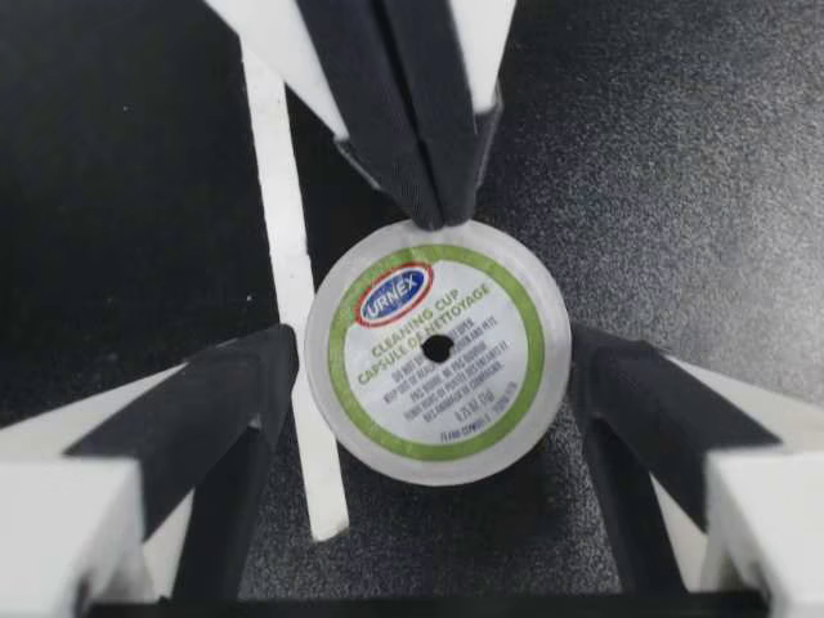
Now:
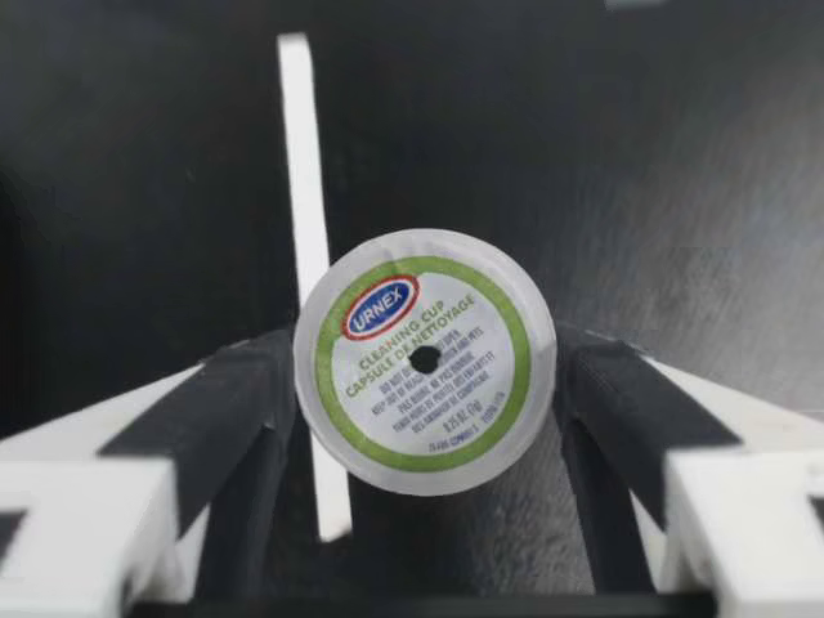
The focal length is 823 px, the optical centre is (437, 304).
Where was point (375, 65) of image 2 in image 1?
out of view
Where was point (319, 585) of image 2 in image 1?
[316, 587]
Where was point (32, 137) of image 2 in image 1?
out of view
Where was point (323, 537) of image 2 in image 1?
[316, 536]
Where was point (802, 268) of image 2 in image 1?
out of view
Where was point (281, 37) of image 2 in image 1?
out of view
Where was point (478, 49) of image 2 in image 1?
out of view
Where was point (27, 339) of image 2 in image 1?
out of view
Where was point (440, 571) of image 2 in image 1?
[452, 569]
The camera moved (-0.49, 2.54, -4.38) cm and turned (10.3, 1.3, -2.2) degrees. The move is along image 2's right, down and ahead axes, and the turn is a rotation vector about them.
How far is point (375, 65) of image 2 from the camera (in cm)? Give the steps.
In image 1: out of view, so can't triangulate
Depth ≈ 25.2 cm
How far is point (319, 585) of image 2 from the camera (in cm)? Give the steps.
In image 1: (316, 587)
Lens distortion: small
Corrected for the turn = (316, 587) rotated by (-10.3, -1.3, 2.2) degrees = (271, 761)
Disparity in y = 761 − 585 = 176 px
Pixels from centre = 761 − 304 = 457 px
Depth = (focal length × move down − pixels from centre × move ahead) ÷ disparity = (823 × 2.54 − 457 × (-4.38)) ÷ 176 = (2090.42 − (-2001.66)) ÷ 176 = 4092.08 ÷ 176 = 23.3 cm
